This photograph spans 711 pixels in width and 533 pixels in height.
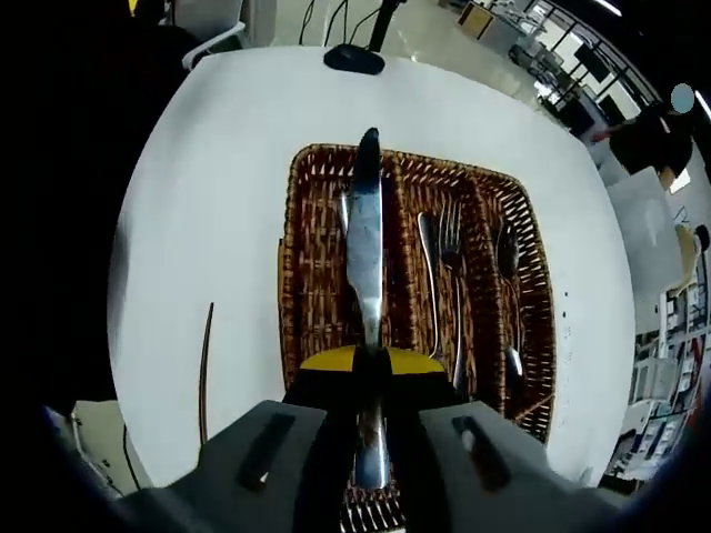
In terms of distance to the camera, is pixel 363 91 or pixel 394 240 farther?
pixel 363 91

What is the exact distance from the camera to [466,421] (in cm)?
5.1

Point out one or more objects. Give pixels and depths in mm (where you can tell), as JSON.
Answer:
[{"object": "wicker cutlery tray", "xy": [301, 279]}, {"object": "table knife", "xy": [366, 239], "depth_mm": 125}]

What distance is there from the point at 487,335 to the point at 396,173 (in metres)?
0.166

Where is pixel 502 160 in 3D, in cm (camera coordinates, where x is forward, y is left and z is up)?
(31.1, -21.4, 13.8)

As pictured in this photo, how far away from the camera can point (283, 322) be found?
132mm

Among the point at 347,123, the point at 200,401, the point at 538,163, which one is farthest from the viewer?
the point at 538,163

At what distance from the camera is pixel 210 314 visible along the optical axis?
16.2 cm

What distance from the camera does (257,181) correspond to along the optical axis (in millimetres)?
208

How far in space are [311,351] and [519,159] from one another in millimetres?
421

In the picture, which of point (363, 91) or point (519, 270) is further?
point (363, 91)

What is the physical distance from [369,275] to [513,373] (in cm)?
19.9

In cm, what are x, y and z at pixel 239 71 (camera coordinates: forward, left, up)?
(25.6, 20.7, 28.3)

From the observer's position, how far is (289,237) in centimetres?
15.0

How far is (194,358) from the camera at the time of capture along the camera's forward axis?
14.5 centimetres

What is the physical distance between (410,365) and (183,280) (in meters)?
0.200

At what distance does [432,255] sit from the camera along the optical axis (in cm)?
21.7

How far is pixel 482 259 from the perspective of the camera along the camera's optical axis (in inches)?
7.78
